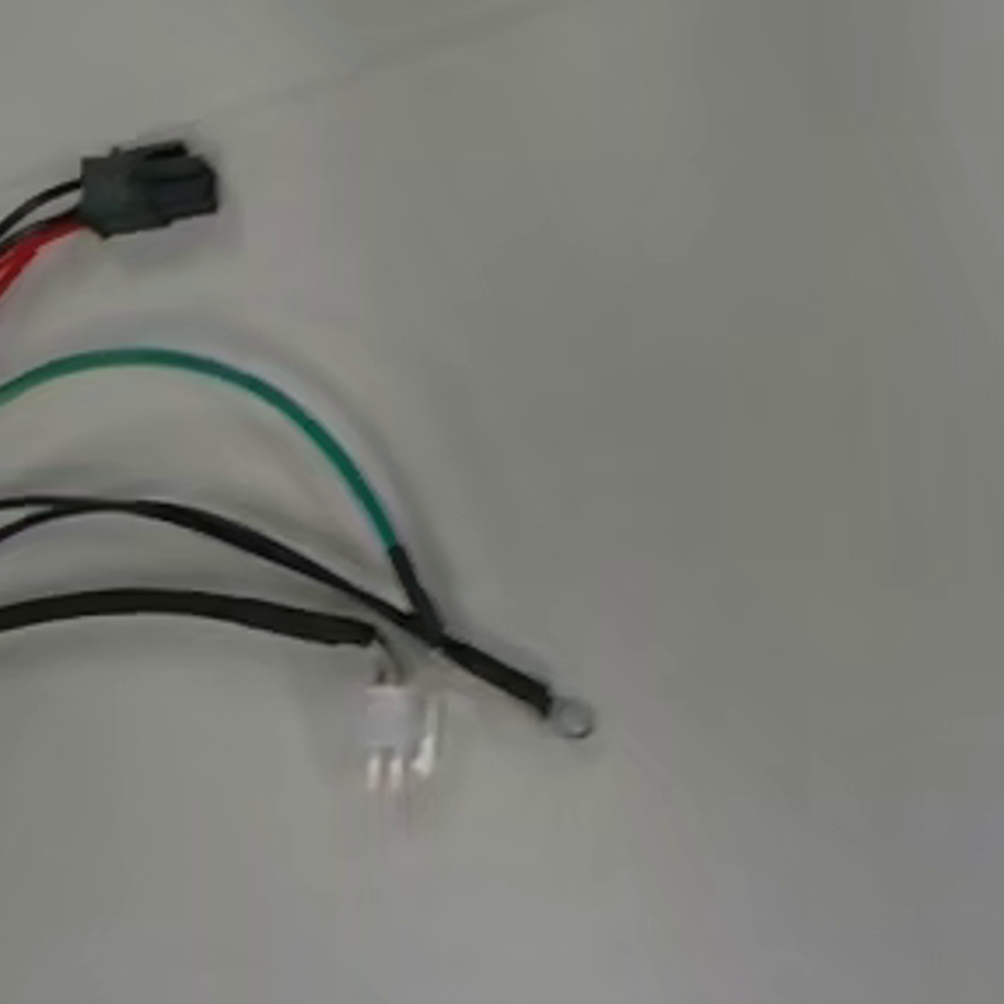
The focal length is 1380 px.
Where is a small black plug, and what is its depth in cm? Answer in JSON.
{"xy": [127, 190], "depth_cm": 26.7}
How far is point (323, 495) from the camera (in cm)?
26.2
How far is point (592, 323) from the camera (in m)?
0.265
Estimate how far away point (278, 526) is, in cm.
26.1
